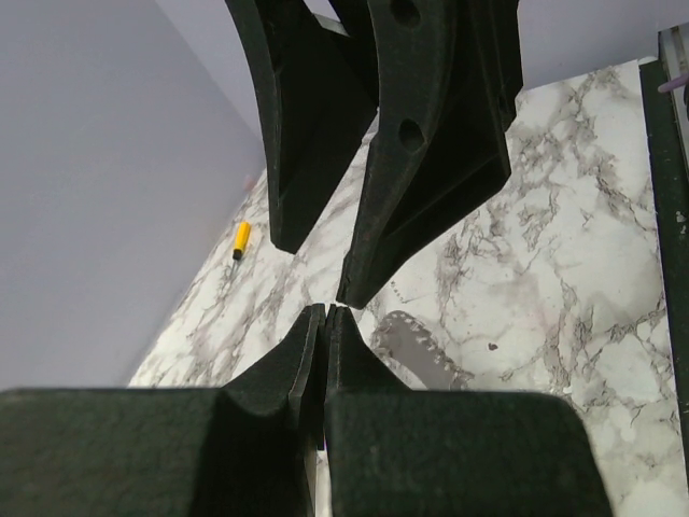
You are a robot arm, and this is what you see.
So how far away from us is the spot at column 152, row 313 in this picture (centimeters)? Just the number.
73.1

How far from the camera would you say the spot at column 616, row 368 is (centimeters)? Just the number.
34.0

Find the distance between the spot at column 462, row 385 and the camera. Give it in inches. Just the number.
15.5

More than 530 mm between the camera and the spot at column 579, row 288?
nope

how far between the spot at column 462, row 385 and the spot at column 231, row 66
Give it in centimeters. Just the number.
74.7

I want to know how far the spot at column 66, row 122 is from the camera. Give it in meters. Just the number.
0.630

